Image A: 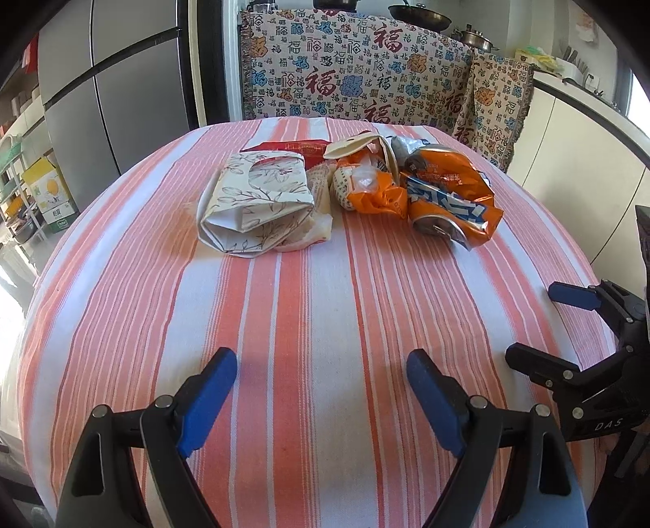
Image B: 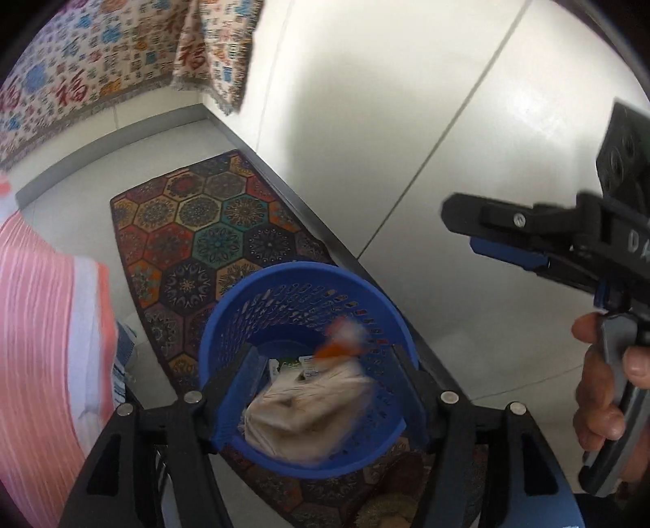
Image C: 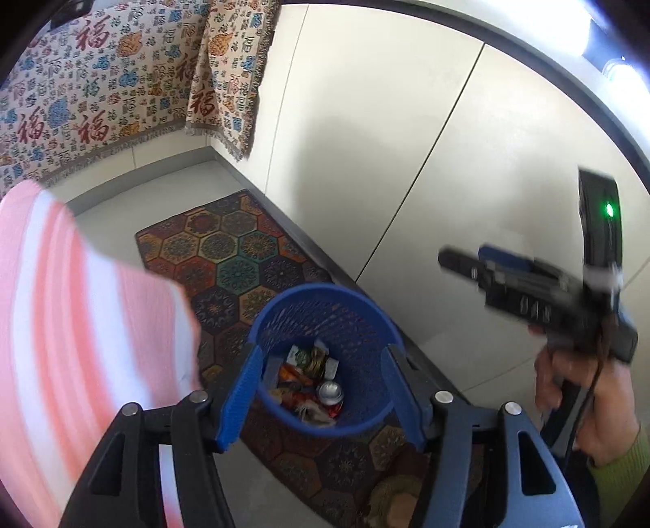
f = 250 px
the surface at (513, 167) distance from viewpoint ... 25.2 centimeters.
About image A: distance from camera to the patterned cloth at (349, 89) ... 77.0 centimeters.
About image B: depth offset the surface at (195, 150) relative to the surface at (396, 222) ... 28.6 centimeters.
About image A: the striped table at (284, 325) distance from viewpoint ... 13.3 centimeters.
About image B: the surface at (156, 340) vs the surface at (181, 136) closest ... The surface at (156, 340).
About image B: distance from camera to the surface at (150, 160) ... 62.7 centimeters.
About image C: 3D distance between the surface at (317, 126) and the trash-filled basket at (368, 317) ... 43.5 centimeters.
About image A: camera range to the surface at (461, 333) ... 13.3 centimeters.
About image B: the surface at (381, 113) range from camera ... 32.3 centimeters.
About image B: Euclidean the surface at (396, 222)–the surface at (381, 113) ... 19.0 centimeters.
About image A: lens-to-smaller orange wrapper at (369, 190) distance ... 15.4 centimeters.
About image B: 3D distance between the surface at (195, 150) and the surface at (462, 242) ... 82.7 centimeters.
